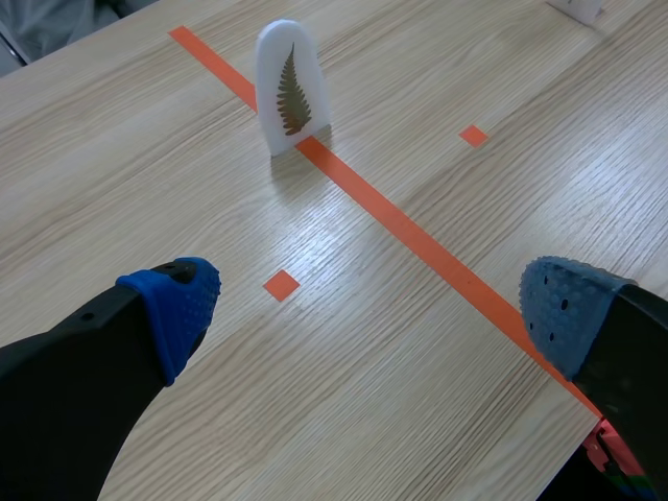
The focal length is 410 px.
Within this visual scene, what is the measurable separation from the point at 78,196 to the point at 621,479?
0.45 m

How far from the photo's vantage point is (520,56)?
15.98 inches

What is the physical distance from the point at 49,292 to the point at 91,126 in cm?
17.0

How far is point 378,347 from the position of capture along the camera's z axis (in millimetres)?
281

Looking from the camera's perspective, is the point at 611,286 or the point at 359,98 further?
the point at 359,98

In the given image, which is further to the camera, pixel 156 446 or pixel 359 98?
pixel 359 98

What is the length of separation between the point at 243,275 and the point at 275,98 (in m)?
0.14

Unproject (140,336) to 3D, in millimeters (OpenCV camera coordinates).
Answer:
(-41, 16, 86)

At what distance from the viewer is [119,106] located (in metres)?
0.40

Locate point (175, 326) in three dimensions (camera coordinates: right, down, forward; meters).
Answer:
(-0.037, 0.016, 0.095)

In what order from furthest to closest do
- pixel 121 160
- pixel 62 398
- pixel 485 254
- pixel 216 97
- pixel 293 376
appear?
1. pixel 216 97
2. pixel 121 160
3. pixel 485 254
4. pixel 293 376
5. pixel 62 398

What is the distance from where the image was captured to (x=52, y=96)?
0.41 metres

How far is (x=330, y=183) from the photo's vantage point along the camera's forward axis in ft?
1.13

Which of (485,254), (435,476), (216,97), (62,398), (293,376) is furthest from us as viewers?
(216,97)

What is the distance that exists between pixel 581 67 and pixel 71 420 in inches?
19.07

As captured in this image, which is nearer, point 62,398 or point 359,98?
point 62,398

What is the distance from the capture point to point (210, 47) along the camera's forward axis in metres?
0.43

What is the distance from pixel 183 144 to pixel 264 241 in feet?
0.43

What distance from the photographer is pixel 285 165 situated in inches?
13.97

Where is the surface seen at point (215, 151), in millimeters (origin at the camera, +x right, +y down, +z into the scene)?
(-109, -96, 365)

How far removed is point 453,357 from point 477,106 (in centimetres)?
23.7

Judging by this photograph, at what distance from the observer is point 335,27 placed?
1.435ft

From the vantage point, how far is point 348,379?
0.894 ft
